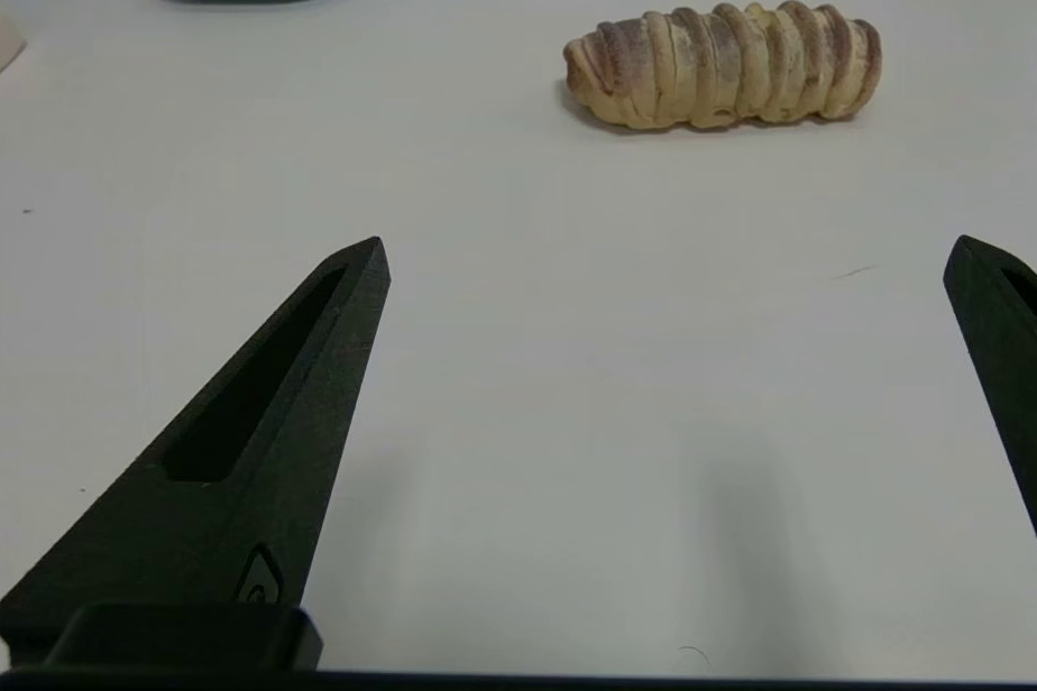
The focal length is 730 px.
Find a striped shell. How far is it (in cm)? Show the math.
Position in the image: (723, 66)
Opposite edges: (567, 75), (880, 54)
Size in the image = √((880 − 567)² + (75 − 54)²) = 314 px
Actual size ≈ 14.5 cm
Distance from the camera = focal length × actual size ÷ size in the image = 730 × 14.5 ÷ 314 = 33.7 cm
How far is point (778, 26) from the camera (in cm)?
33.3
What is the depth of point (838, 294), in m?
0.265
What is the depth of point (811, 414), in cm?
22.6
